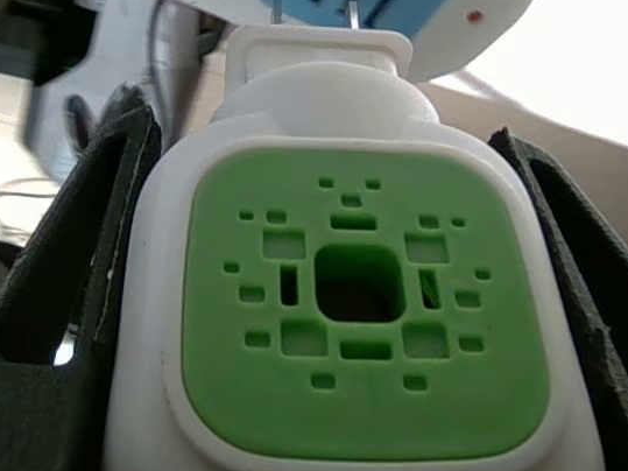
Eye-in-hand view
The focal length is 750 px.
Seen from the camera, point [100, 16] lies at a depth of 78.3 centimetres.
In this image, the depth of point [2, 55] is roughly 86.9 centimetres.
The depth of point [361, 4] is 17.1 centimetres.
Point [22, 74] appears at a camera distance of 89.9 centimetres.
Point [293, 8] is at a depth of 17.1 centimetres.
